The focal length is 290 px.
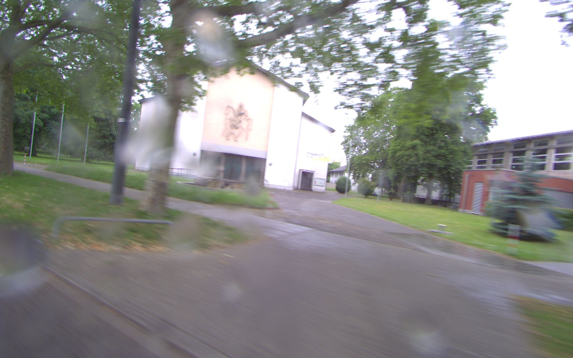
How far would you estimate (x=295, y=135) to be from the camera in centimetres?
3723

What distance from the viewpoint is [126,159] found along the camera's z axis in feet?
30.3

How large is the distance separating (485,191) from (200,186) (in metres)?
23.9

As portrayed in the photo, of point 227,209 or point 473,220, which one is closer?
point 227,209

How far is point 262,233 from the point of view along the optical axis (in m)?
7.98

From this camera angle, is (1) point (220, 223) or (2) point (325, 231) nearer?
(1) point (220, 223)

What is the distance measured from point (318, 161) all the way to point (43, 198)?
39378 millimetres

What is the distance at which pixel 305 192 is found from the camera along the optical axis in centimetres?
3758

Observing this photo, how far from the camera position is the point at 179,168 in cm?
3549

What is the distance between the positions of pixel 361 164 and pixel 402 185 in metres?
8.78

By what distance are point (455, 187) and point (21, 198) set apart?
36.6 metres

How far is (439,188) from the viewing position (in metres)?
37.6

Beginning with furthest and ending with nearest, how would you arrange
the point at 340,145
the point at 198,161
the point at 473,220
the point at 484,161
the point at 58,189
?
the point at 340,145
the point at 484,161
the point at 198,161
the point at 473,220
the point at 58,189

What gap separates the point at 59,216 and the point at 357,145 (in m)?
55.6

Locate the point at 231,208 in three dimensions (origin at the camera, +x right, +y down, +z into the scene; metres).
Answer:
(-2.32, 0.87, 12.11)

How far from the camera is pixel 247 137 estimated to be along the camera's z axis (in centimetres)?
3696

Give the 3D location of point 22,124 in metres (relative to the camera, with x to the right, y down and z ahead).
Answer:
(-34.52, -7.86, 38.33)

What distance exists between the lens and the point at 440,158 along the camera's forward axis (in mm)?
30544

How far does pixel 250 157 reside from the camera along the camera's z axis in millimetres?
37595

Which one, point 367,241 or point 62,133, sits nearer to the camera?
point 367,241

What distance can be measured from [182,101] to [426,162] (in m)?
29.0

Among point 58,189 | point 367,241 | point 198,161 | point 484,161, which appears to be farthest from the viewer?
point 484,161

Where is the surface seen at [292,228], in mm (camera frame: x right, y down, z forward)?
(135, 1256, 9140)
